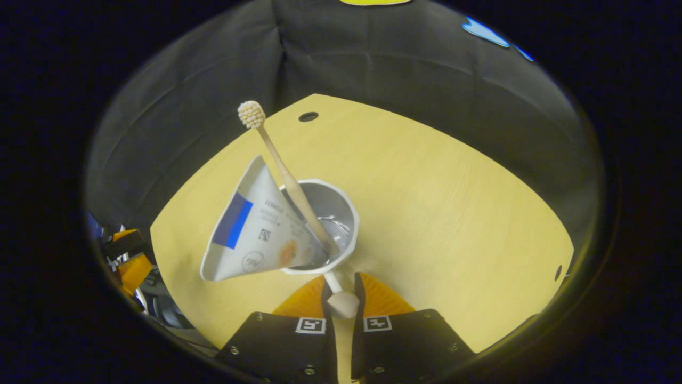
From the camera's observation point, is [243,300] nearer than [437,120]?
Yes

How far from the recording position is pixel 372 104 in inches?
18.48

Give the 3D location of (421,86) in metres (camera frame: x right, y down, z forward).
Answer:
(0.202, -0.317, 0.312)

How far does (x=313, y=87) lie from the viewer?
0.579m

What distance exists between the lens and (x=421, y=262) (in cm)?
19.2

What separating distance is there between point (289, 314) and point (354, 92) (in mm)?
624

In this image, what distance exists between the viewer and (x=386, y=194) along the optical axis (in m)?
0.255

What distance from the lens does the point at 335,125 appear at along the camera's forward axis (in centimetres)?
37.0

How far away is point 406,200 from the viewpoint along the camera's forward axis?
0.803 ft

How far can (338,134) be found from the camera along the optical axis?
351mm

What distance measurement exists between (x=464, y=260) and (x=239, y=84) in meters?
1.010

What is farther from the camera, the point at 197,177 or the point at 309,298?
the point at 197,177

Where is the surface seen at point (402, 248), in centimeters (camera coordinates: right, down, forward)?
(8.0, 7.8, 20.7)

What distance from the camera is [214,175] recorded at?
1.119ft

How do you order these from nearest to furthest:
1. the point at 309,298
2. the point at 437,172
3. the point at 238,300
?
the point at 309,298 → the point at 238,300 → the point at 437,172

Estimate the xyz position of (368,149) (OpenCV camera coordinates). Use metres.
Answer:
(0.051, -0.101, 0.313)

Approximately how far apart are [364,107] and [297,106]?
220mm

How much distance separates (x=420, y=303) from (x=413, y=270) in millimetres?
54

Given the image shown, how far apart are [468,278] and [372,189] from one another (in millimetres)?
216

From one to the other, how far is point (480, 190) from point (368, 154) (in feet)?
0.733

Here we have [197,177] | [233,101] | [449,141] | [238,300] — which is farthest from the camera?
[233,101]

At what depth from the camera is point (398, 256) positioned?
0.202 metres

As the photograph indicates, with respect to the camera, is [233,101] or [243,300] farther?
[233,101]
